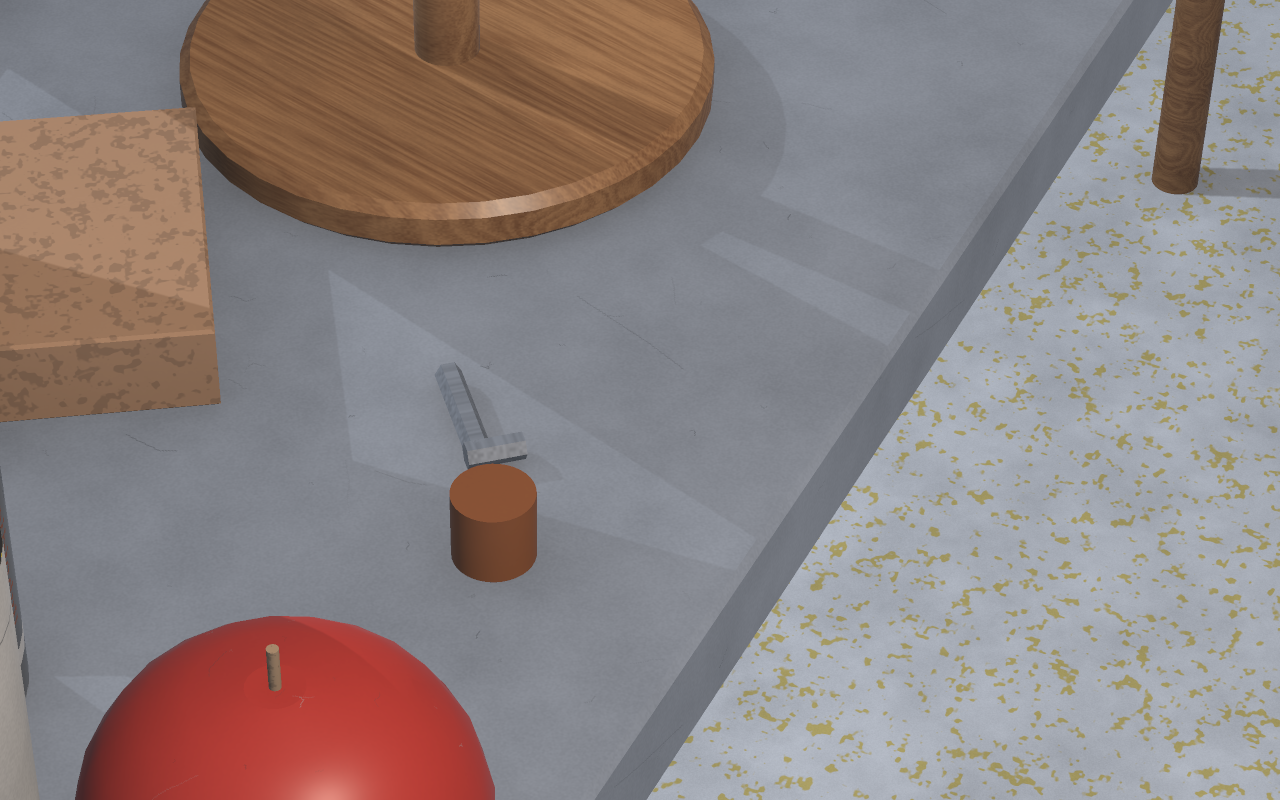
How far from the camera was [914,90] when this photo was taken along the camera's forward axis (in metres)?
0.953

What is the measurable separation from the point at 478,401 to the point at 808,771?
3.006 ft

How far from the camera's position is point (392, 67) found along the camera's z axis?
933mm

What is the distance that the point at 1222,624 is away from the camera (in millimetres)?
1824

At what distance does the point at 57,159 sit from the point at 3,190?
1.8 centimetres

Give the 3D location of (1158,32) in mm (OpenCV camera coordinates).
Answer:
(332, -235, 2234)

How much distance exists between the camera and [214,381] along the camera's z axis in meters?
0.844

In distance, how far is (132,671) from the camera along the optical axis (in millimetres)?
780

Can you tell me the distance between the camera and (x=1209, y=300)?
2.028m

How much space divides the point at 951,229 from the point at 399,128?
0.146m

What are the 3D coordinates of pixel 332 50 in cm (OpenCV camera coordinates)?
(-8.3, -9.4, 93.9)

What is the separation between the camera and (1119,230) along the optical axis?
2.077 m

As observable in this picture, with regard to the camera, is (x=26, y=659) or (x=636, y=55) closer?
(x=26, y=659)

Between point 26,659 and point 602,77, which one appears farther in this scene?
point 602,77

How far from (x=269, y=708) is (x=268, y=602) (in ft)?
0.440

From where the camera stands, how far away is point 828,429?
84.6 centimetres

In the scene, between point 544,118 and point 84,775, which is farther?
point 544,118

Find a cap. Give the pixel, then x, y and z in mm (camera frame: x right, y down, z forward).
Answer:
(493, 522), at (-33, 28, 791)
